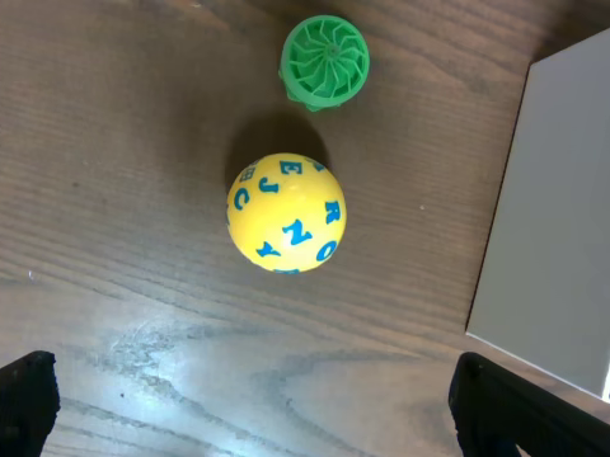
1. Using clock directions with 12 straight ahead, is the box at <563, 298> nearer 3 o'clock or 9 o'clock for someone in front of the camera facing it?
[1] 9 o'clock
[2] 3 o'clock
1
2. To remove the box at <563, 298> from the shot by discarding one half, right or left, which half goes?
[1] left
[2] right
2
